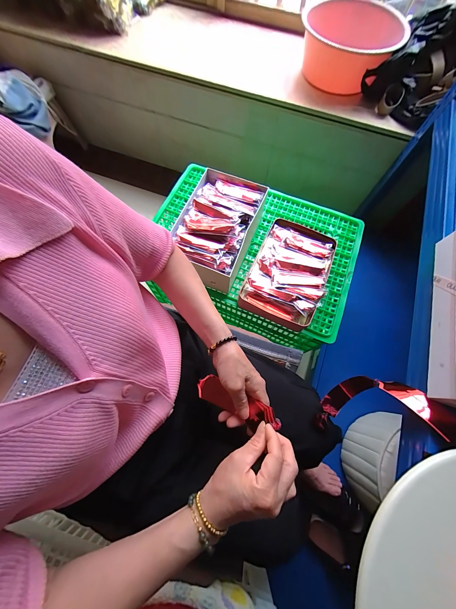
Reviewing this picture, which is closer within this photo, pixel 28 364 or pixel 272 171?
pixel 28 364

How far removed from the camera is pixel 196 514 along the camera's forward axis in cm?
24.7

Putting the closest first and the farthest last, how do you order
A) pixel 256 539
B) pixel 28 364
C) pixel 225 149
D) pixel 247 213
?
pixel 28 364
pixel 256 539
pixel 247 213
pixel 225 149

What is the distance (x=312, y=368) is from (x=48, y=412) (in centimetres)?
88.5

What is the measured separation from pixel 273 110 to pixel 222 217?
0.607 metres

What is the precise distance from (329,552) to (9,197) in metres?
1.032

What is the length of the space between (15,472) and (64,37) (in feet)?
5.557

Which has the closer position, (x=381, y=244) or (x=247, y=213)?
(x=247, y=213)

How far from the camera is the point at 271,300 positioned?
2.019ft

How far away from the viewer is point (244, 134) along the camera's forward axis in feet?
3.435

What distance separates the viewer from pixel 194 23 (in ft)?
3.713

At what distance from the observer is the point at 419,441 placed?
1.348 feet

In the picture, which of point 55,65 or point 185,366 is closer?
point 185,366

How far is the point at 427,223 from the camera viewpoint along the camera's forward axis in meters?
0.697

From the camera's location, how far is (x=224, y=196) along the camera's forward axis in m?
0.664

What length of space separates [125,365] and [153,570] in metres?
0.204

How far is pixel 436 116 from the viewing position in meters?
0.666

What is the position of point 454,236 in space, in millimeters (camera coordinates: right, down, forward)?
(410, -124, 412)

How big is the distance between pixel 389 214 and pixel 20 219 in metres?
1.231

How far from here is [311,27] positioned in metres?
0.801

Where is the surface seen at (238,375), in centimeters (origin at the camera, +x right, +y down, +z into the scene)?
(1.5, 9.8, 31.3)

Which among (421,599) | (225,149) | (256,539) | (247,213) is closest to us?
(421,599)

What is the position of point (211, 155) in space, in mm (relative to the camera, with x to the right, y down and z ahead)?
(-90, -802, 1224)
